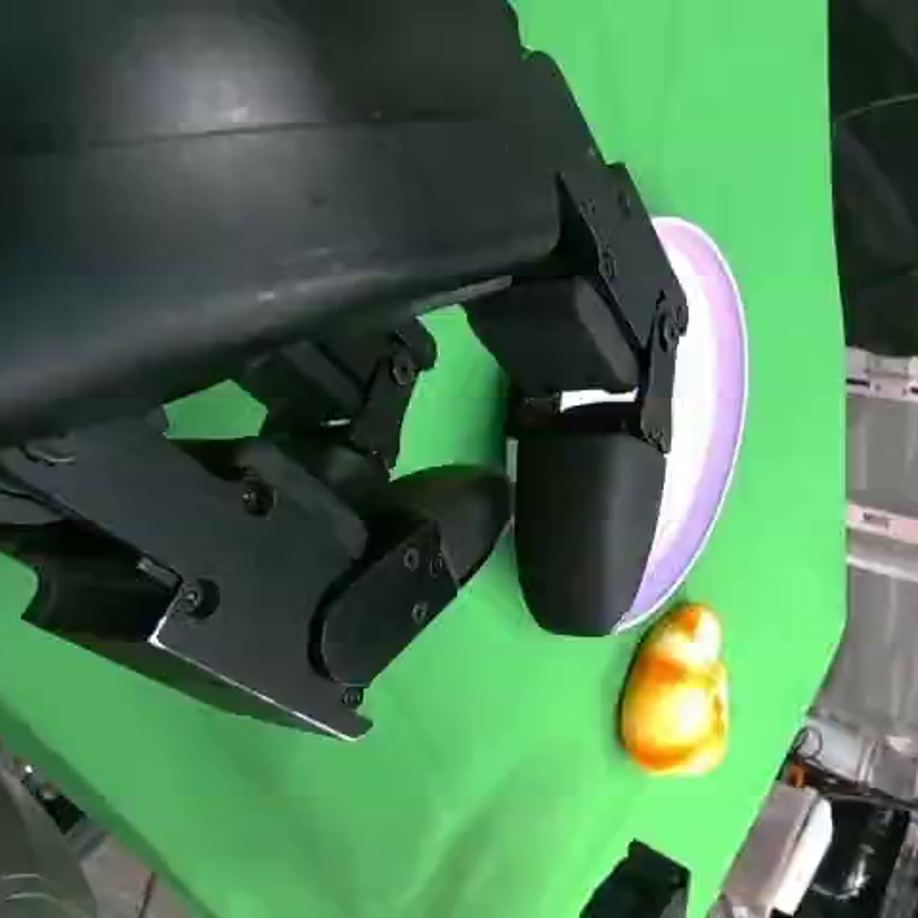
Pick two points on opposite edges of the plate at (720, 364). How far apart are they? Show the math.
Physical size ≈ 18.5 cm
Opposite edges: (678, 586), (705, 235)
Apparent size = √((705 − 678)² + (586 − 235)²) = 352 px
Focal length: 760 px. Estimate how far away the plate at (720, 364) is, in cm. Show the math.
Depth = focal length × physical size / apparent size = 760 × 18.5 / 352 = 39.9 cm
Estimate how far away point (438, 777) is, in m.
0.33
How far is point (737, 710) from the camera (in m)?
0.63
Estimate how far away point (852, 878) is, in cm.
288.1
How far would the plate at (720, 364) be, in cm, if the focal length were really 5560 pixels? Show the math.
Depth = focal length × physical size / apparent size = 5560 × 18.5 / 352 = 292.2 cm
